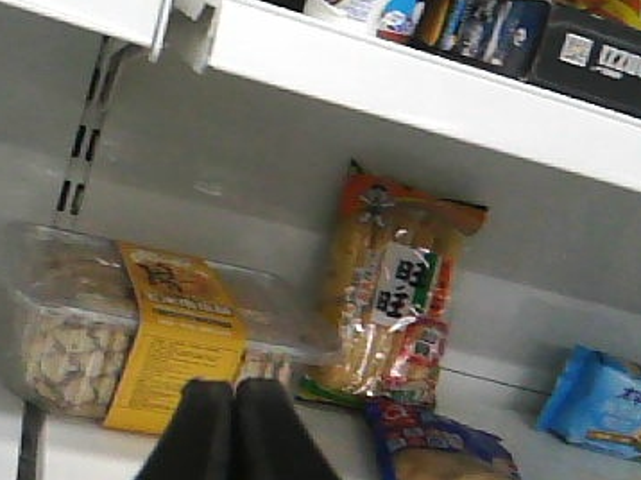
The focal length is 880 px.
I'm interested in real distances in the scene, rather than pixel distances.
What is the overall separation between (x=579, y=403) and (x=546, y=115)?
19.43 inches

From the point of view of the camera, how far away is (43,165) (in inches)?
27.81

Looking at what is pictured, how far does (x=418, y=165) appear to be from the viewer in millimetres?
787

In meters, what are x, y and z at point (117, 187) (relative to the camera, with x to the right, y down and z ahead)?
(-0.169, -0.044, 0.724)

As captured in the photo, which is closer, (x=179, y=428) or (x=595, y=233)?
(x=179, y=428)

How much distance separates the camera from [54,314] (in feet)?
1.754

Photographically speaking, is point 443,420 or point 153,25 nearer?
point 153,25

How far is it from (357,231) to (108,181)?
211mm

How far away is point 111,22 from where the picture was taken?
0.355 m

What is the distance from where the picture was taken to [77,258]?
0.620 meters

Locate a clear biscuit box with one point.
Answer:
[129, 332]

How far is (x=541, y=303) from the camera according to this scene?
86.6 cm

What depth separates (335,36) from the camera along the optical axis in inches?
14.17

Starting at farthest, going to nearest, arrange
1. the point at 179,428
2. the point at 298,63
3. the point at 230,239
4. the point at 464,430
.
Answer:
the point at 230,239
the point at 464,430
the point at 298,63
the point at 179,428

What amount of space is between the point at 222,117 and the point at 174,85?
4.8cm

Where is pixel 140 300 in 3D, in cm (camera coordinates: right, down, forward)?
(-11.6, 3.9, 56.1)

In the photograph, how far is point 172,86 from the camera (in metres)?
0.710

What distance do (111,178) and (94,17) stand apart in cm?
37.9
